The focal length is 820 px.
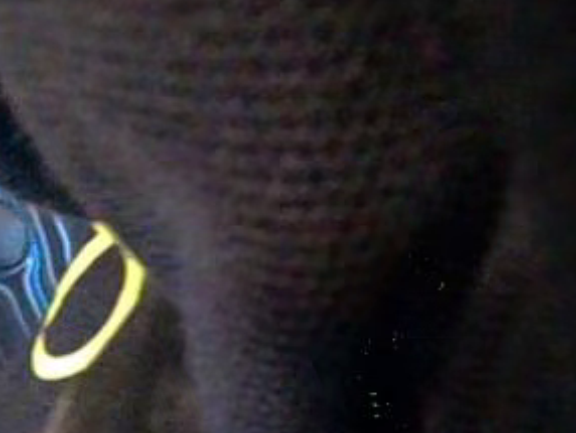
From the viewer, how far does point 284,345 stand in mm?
52

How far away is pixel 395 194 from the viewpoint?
0.050 metres

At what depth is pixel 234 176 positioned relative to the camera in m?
0.050

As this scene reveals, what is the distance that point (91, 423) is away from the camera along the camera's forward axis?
0.065 metres

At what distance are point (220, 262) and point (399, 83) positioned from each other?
16 mm

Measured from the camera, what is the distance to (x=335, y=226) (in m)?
0.049

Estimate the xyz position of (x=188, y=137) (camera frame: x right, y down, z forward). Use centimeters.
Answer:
(-0.6, -0.5, 5.1)

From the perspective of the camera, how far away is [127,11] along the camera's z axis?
1.98 inches

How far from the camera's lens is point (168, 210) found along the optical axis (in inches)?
2.11

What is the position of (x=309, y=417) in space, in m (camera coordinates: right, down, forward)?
(0.001, 0.013, 0.054)

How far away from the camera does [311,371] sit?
0.173 feet

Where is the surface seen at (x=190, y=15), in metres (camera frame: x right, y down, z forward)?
(-0.006, -0.012, 0.049)

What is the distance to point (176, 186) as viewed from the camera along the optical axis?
53 millimetres
